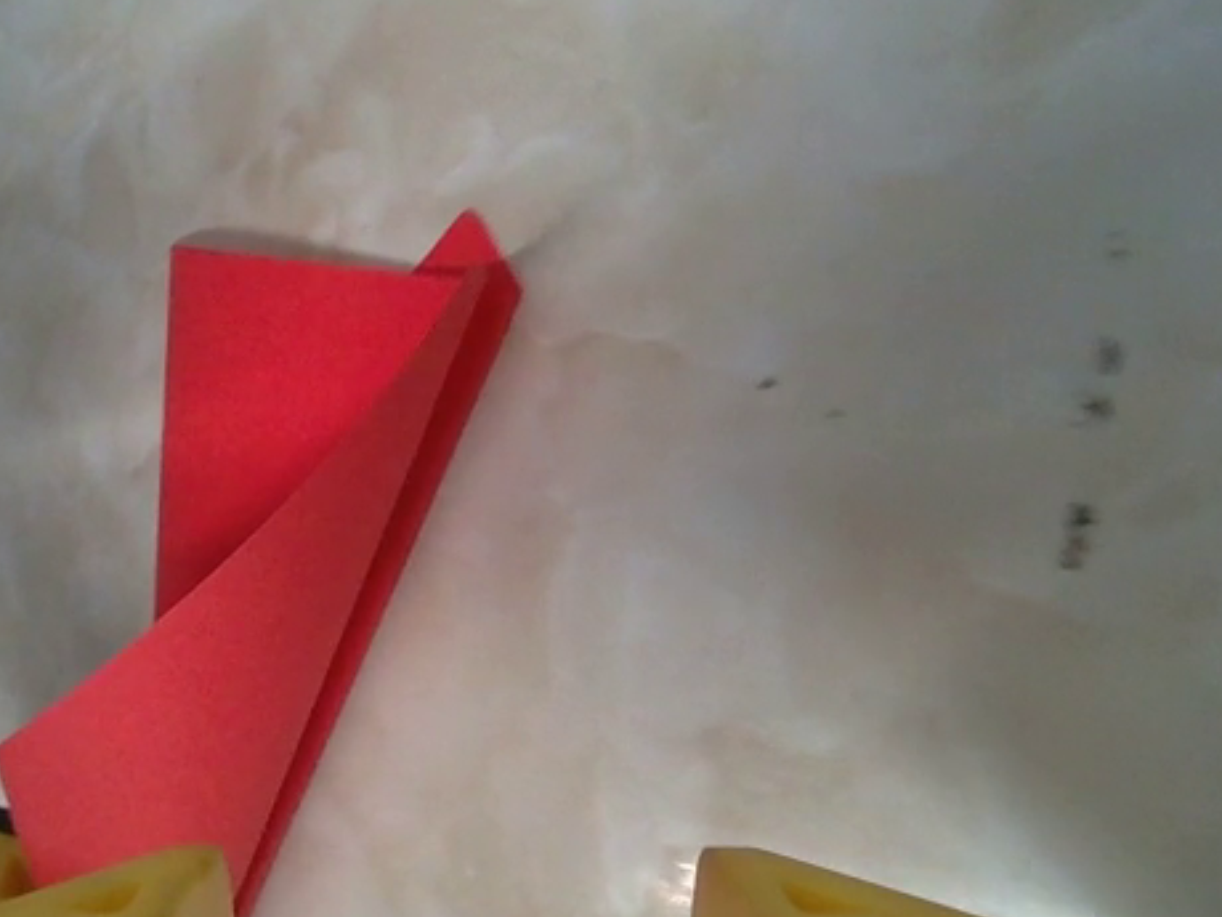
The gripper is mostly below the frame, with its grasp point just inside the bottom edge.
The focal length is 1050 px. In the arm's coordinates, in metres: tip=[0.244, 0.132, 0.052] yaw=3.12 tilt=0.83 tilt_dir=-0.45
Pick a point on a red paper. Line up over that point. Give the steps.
Red paper: at (325, 381)
Going straight down, the gripper lands at: (714, 768)
Gap right in the image ~ -0.068 m
Gap up in the image ~ 0.045 m
Image right, in the arm's axes = (cos(yaw), sin(yaw)) = (cos(3.12), sin(3.12)) = (-1.000, 0.022)
Image up, in the arm's axes = (-sin(yaw), cos(yaw)) = (-0.022, -1.000)
Move = gap right * image right + gap up * image up = -0.068 * (-1.000, 0.022) + 0.045 * (-0.022, -1.000) = (0.067, -0.046) m
Goal = tip + move = (0.244, 0.132) + (0.067, -0.046) = (0.311, 0.086) m
Distance to move = sqrt(0.067**2 + (-0.046)**2) = 0.081 m
Lined up before the move (within 0.02 m)? 0.081 >= 0.02, so no
